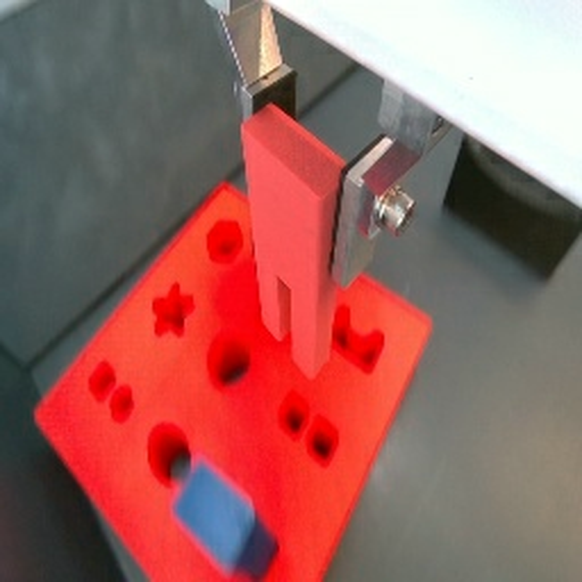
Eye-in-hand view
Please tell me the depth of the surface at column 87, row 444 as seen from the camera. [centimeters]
26.7 cm

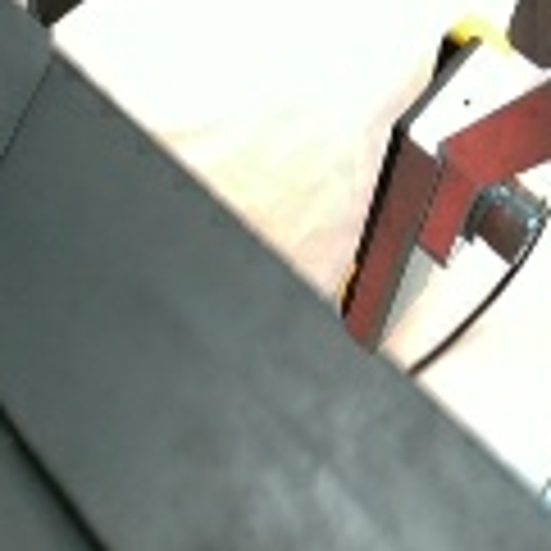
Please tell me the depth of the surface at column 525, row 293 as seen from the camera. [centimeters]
54.8 cm

